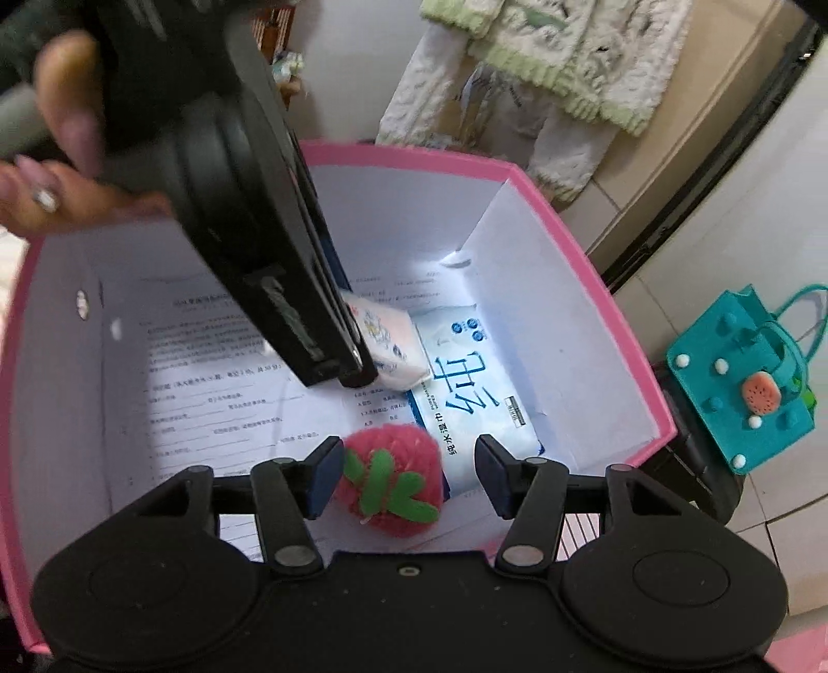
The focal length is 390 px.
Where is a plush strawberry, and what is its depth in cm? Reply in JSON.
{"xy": [393, 478], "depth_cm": 18.6}
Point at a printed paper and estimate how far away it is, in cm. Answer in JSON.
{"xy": [207, 373], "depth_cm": 21.4}
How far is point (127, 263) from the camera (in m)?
0.191
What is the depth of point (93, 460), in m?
0.147
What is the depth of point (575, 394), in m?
0.229
